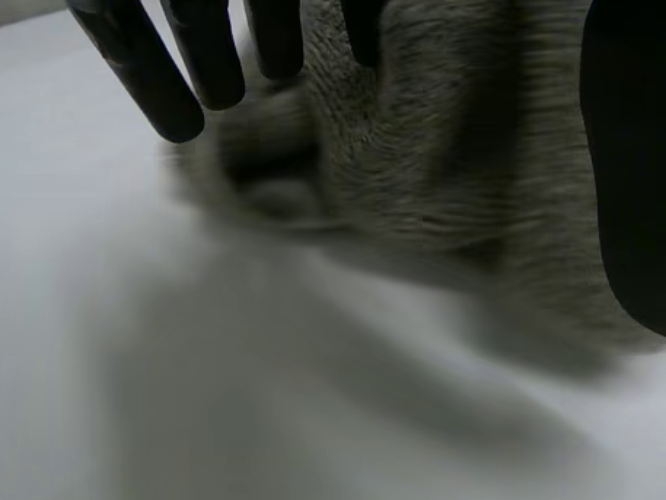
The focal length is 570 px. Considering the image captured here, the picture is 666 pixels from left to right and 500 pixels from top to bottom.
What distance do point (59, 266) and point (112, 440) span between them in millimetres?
92

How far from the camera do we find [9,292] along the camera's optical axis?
0.21 meters

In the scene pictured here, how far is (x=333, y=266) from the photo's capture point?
0.637ft

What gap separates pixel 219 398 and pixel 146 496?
0.098ft

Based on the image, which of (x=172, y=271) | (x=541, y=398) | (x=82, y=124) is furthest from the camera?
(x=82, y=124)

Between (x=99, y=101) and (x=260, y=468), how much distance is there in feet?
0.92

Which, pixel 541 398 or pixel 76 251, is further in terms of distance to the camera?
pixel 76 251

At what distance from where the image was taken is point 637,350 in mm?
147

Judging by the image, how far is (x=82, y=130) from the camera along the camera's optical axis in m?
0.32

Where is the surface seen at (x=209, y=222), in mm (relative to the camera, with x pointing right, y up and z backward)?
(-48, 11, -230)

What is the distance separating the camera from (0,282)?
22.0 centimetres

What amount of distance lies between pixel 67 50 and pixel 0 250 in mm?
267

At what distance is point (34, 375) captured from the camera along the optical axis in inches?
7.04

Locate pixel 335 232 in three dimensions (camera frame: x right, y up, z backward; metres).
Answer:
(0.001, 0.006, -0.207)

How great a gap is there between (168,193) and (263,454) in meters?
0.14

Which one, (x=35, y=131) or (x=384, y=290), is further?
(x=35, y=131)

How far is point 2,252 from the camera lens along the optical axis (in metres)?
0.23

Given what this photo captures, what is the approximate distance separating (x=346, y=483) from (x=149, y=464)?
0.167ft

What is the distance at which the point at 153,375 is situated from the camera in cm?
17.1

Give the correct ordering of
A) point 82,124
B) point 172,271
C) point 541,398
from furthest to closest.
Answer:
point 82,124 → point 172,271 → point 541,398

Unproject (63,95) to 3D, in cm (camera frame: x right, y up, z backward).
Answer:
(-16.6, 9.6, -36.4)

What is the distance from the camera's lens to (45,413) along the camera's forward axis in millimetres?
166

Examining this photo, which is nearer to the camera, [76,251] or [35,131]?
[76,251]
